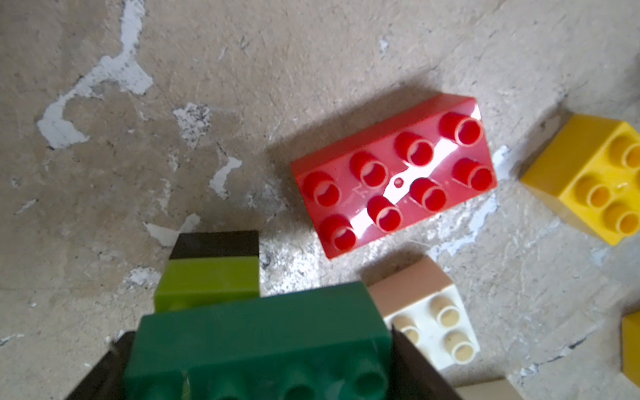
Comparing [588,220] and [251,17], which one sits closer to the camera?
[251,17]

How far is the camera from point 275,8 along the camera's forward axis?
0.113m

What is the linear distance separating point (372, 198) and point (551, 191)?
6.8 cm

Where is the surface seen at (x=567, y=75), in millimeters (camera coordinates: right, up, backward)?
(92, 45, -143)

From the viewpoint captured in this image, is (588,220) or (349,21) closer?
(349,21)

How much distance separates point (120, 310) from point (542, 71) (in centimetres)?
18.9

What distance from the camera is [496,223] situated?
158mm

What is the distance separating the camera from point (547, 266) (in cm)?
17.0

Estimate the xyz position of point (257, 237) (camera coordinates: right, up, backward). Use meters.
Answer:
(-0.025, -0.013, -0.132)

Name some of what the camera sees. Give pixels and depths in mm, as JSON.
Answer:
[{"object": "lime brick", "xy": [205, 284], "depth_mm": 104}, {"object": "green brick", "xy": [259, 335], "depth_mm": 84}, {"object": "red brick", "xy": [391, 175], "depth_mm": 120}]

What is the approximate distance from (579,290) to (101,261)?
0.206 metres

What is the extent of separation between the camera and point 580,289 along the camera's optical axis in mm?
177

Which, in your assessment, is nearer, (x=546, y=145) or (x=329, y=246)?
(x=329, y=246)

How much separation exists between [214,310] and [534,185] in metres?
0.127

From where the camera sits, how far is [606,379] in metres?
0.197

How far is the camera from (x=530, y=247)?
165 mm

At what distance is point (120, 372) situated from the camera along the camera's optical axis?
7.3 cm

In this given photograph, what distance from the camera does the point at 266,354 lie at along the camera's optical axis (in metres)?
0.080
